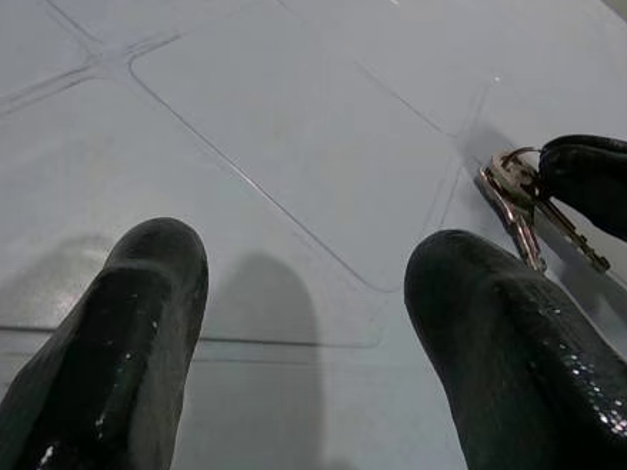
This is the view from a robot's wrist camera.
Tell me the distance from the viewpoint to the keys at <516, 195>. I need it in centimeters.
It's about 22.3cm away.
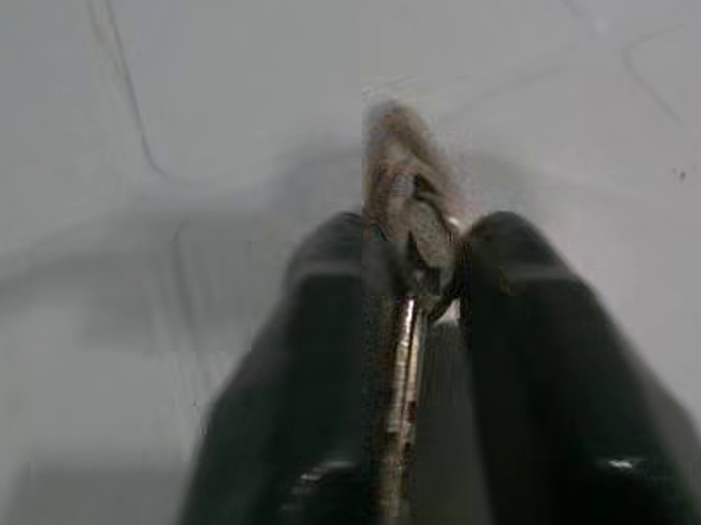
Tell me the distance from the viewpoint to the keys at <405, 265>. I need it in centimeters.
It's about 10.0cm away.
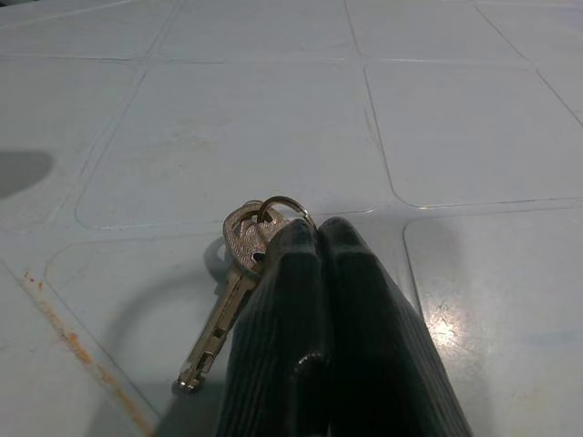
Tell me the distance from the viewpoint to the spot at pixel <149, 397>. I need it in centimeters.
It's about 8.8cm away.
